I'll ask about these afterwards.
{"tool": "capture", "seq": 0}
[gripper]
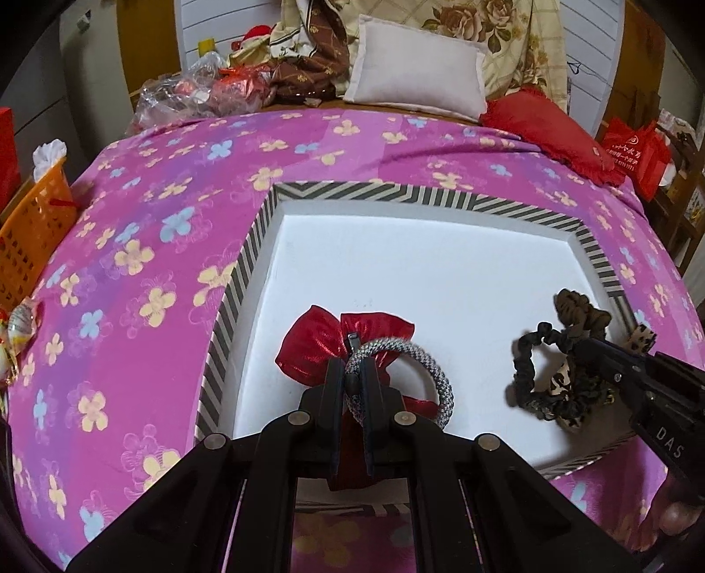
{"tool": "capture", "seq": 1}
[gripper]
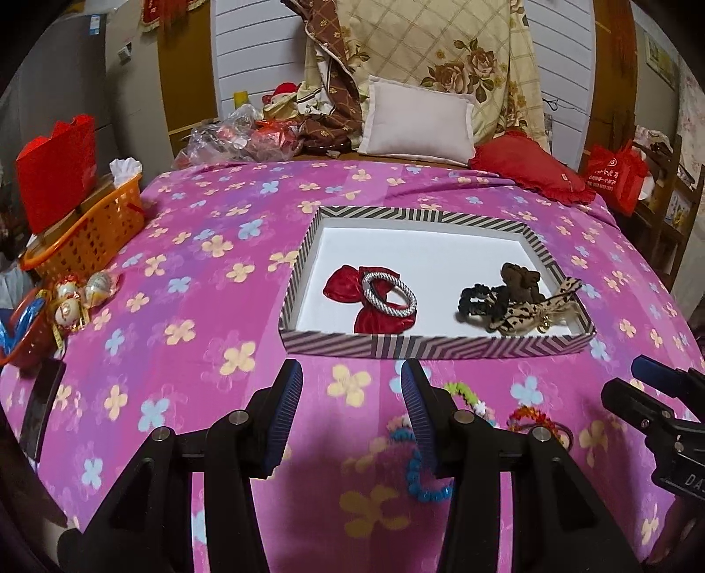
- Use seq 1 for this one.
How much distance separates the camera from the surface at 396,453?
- 17.2 cm or so.
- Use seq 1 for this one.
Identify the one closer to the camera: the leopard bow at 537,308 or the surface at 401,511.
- Looks like the surface at 401,511.
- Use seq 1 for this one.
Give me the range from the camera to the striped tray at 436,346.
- Estimated at 21.1 cm.
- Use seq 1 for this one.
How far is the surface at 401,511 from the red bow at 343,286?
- Approximately 21.5 cm.
